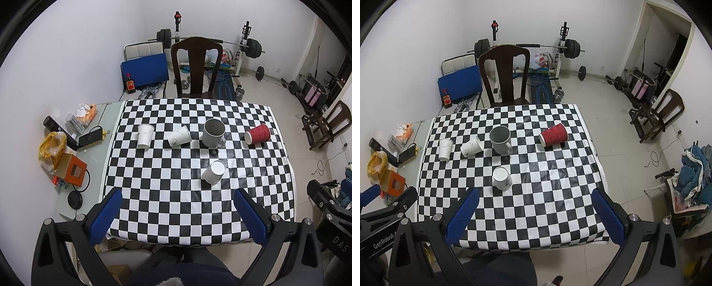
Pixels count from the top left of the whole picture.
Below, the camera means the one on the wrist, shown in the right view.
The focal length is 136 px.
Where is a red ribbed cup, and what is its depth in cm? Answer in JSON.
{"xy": [554, 134], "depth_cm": 55.2}
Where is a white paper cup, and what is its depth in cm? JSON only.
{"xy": [445, 149], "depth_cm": 49.8}
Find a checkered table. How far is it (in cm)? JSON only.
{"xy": [536, 209], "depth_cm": 46.1}
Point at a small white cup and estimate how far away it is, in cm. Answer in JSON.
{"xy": [503, 178], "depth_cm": 42.9}
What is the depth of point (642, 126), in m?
1.72
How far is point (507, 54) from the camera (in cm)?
85.4
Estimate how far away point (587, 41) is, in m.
1.64
